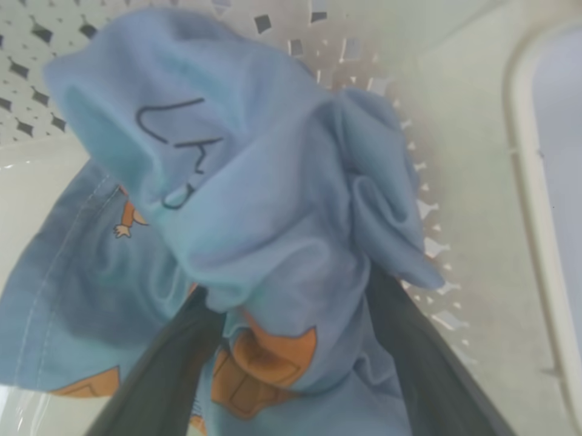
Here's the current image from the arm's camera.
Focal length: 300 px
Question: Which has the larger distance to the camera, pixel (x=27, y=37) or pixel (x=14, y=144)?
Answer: pixel (x=14, y=144)

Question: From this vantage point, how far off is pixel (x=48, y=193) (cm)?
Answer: roughly 16.0 cm

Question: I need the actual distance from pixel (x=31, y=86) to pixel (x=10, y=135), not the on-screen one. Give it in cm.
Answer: roughly 3.3 cm

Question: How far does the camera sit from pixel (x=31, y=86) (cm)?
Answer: roughly 13.7 cm

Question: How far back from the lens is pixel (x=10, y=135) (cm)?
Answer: roughly 15.1 cm

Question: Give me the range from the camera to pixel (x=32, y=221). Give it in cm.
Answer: roughly 15.8 cm

